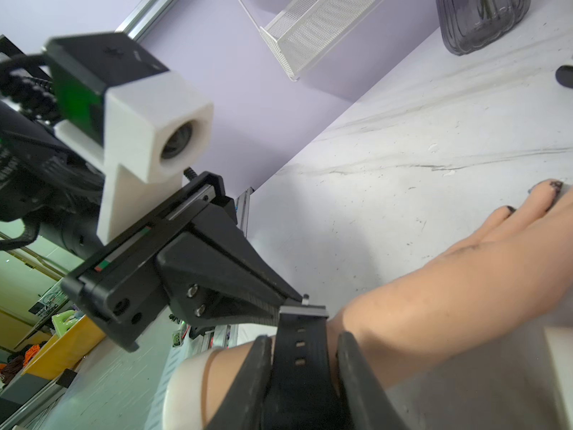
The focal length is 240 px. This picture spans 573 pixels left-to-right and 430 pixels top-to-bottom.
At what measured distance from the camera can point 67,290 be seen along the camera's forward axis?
117 mm

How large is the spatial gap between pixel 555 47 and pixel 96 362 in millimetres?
866

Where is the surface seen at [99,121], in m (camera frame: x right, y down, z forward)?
(-0.063, -0.030, 0.085)

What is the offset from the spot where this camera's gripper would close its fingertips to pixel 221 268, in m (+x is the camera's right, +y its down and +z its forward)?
(-0.041, -0.022, 0.035)

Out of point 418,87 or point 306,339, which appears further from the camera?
point 418,87

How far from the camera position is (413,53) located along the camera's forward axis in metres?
0.513

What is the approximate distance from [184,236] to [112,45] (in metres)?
0.081

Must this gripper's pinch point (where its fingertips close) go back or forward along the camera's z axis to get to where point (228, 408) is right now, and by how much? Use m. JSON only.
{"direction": "back", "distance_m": 0.037}

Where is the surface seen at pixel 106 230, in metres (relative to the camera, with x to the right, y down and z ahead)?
(-0.089, 0.007, 0.127)

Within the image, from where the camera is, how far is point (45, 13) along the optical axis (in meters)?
0.491

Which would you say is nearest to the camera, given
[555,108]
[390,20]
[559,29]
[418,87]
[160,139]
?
[160,139]

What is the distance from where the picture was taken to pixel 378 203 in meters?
0.257

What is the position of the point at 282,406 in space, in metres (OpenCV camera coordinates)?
(-0.001, 0.045, 0.063)

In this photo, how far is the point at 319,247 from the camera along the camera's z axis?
28.0cm

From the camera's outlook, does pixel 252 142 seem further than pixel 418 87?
Yes

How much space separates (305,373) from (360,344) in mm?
35

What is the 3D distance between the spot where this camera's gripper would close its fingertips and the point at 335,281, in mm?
137

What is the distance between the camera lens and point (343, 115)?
1.813 feet

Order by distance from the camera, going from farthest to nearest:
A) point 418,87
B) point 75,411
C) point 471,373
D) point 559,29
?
point 75,411, point 418,87, point 559,29, point 471,373

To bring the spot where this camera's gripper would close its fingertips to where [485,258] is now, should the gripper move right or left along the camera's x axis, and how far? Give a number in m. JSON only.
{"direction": "right", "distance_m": 0.073}

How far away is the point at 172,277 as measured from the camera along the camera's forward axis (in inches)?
5.04

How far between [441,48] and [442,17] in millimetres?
102

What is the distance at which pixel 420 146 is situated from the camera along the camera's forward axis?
0.274 meters

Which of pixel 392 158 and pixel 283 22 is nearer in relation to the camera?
pixel 392 158

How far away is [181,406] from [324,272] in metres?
0.166

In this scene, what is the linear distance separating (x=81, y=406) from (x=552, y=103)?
72.5 cm

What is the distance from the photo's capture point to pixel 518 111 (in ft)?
0.674
